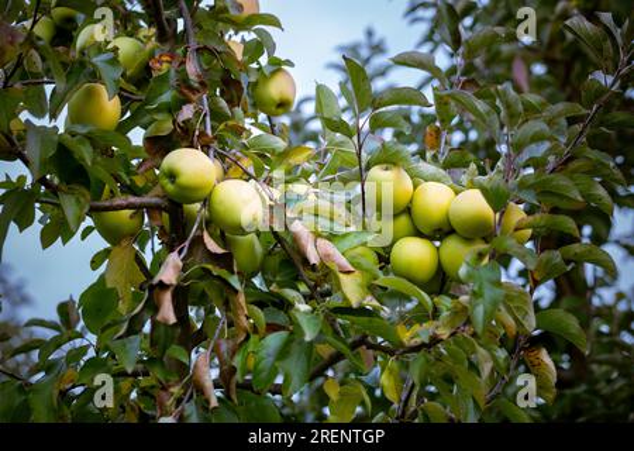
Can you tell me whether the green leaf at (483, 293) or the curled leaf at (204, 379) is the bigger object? The green leaf
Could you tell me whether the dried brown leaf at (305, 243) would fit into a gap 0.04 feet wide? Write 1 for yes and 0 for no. 0
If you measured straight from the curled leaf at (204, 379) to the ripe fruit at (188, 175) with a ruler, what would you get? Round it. Around 1 foot
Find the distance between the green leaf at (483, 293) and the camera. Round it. Around 5 feet
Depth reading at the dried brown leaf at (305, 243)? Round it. Around 5 feet
